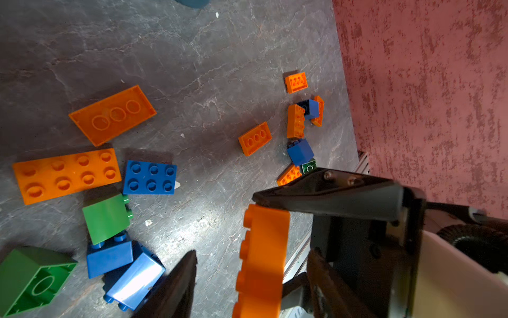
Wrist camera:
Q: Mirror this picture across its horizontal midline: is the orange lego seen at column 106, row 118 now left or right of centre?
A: left
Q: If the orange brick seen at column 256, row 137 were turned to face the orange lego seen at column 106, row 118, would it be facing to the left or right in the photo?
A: left
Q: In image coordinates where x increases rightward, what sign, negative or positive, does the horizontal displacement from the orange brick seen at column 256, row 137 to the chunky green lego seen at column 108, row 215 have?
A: negative
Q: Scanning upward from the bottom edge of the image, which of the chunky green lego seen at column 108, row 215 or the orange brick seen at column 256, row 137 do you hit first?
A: the chunky green lego
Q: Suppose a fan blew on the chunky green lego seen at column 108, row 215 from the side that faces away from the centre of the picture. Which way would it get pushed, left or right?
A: right
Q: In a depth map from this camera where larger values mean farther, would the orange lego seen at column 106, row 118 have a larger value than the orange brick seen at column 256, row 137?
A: no
